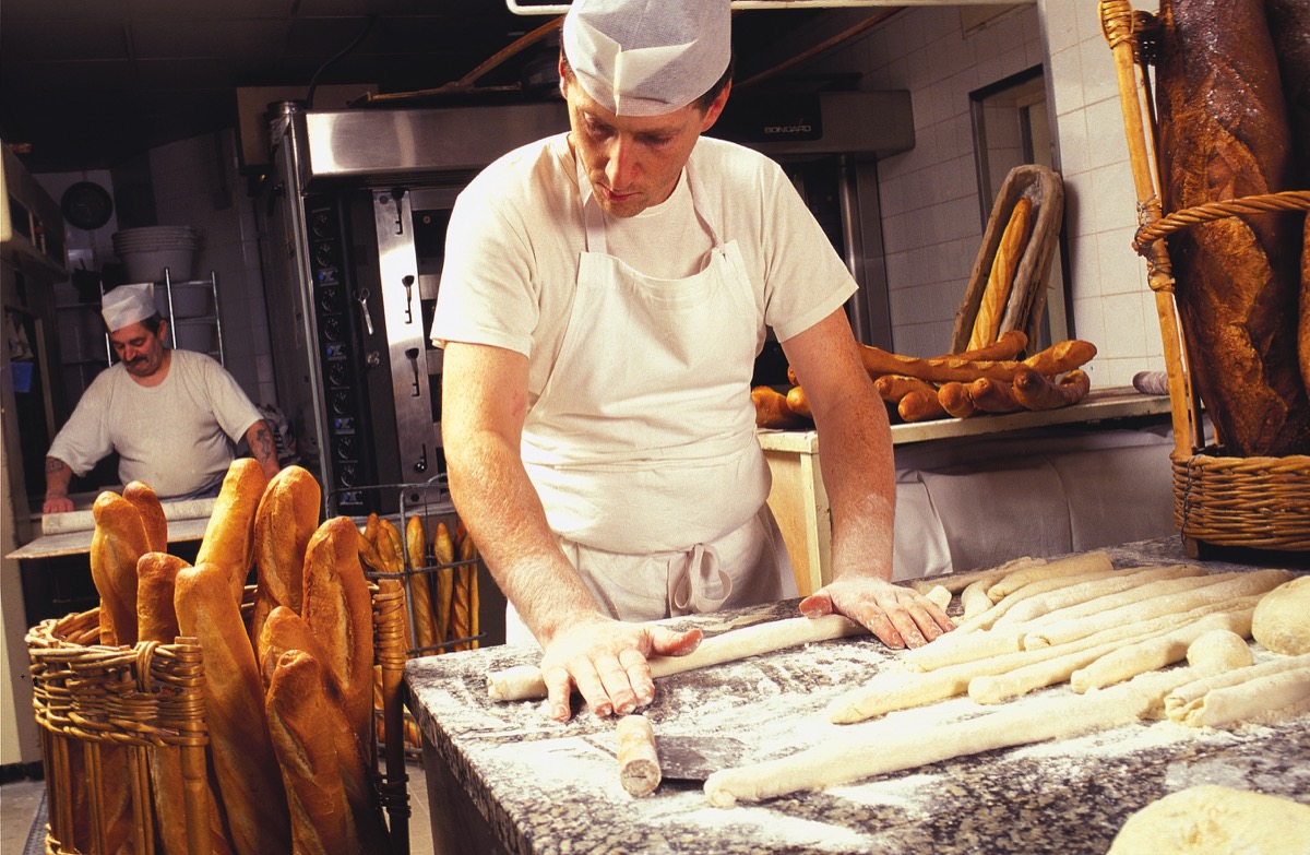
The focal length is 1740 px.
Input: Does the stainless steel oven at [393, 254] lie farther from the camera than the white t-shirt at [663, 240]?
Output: Yes.
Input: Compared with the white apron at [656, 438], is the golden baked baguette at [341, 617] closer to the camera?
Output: Yes.
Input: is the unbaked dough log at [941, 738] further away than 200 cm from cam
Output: No.
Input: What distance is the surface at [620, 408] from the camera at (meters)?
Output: 2.189
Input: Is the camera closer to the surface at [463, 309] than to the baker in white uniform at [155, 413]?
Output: Yes.
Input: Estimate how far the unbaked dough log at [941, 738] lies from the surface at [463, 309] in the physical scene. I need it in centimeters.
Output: 80.2
